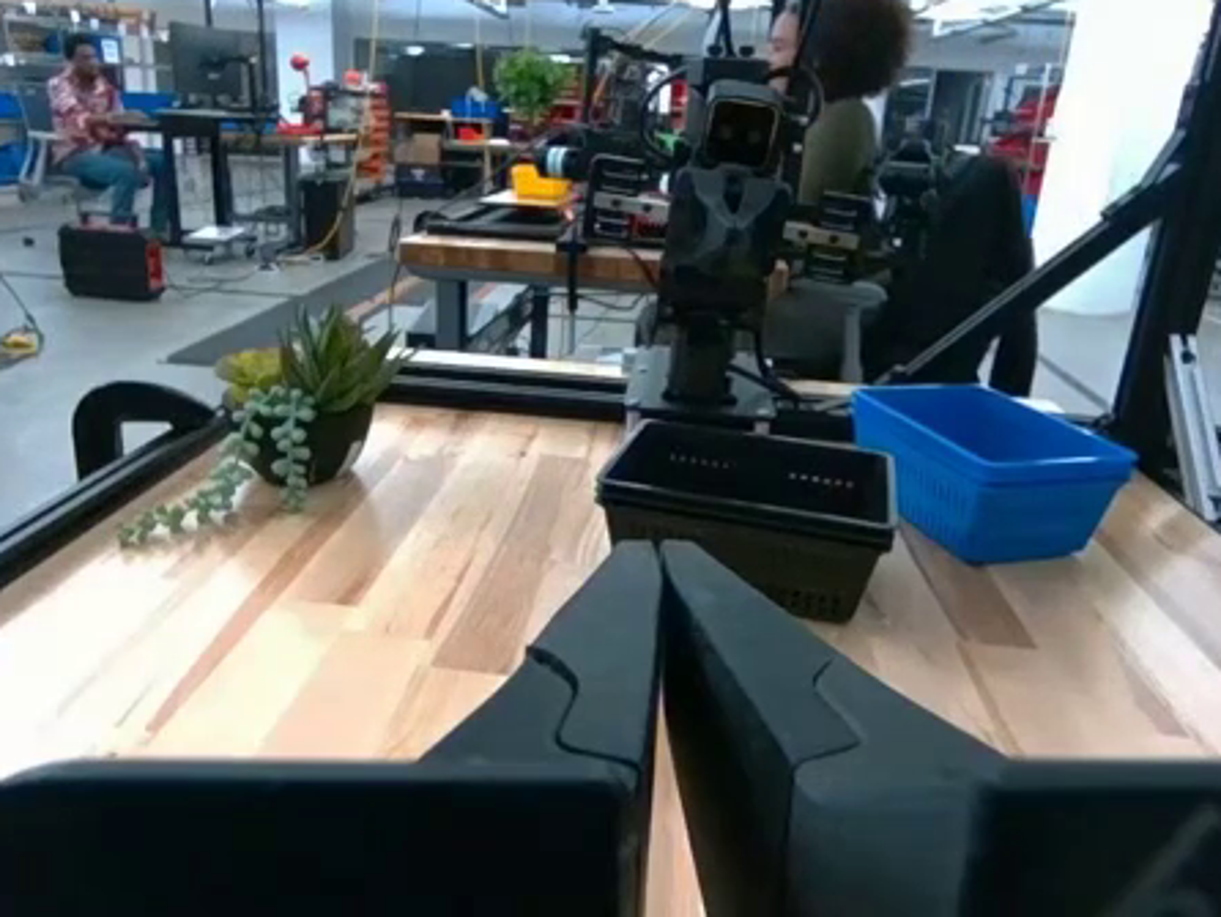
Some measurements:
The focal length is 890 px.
* **width of the blue basket at x=1011, y=480:** 161 millimeters
* **the blue basket at x=1011, y=480 depth (from camera):** 513 millimeters
